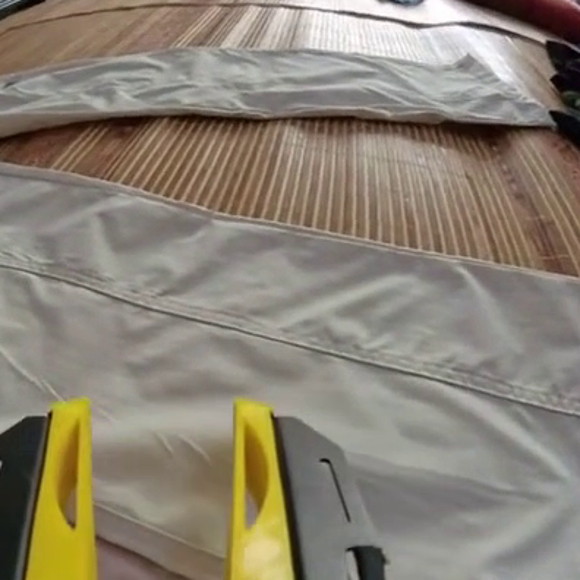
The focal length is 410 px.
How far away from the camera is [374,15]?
89.9 cm

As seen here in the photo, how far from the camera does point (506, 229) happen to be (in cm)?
36.8

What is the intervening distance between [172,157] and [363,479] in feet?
1.124

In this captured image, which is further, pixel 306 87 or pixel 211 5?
pixel 211 5

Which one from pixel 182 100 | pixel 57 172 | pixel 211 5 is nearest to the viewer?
pixel 57 172

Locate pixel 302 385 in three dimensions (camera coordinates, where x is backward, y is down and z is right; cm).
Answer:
(-23.8, 5.5, 0.9)

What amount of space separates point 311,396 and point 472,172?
32.7 cm

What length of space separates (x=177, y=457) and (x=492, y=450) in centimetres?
18.0

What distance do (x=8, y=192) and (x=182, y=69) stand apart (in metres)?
0.348

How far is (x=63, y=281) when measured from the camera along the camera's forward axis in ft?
0.886

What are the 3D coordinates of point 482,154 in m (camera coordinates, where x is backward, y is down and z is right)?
(-0.461, -0.157, 0.230)

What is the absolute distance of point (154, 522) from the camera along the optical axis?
0.569 ft

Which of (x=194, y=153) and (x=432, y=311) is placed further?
(x=194, y=153)

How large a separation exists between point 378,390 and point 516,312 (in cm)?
12.8

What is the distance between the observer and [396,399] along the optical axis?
0.779ft

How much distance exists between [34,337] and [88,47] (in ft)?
2.350

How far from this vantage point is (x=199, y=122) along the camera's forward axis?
45.4cm

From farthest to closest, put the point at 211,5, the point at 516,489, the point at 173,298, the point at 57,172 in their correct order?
1. the point at 211,5
2. the point at 57,172
3. the point at 173,298
4. the point at 516,489

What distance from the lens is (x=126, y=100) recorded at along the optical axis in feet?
1.572

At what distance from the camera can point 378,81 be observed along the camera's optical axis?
578 mm

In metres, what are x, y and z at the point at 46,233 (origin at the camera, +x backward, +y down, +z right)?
(-0.302, -0.054, -0.199)

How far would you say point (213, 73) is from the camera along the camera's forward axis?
21.95 inches
